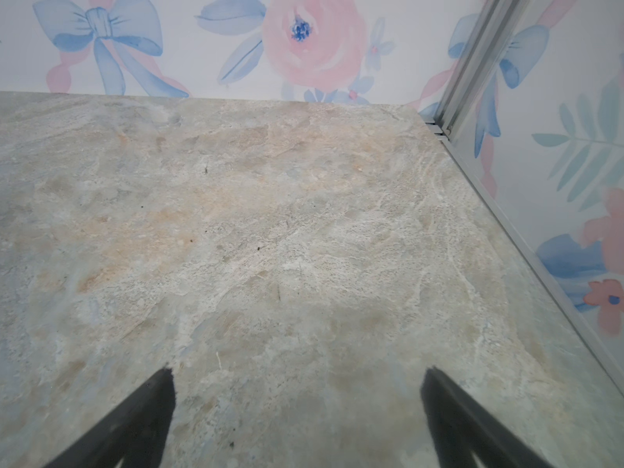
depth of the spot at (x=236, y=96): 39.3 cm
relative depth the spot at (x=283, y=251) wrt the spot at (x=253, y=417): 7.5 cm
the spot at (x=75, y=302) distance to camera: 18.3 cm
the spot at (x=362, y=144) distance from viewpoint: 34.9 cm
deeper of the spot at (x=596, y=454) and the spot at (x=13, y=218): the spot at (x=13, y=218)
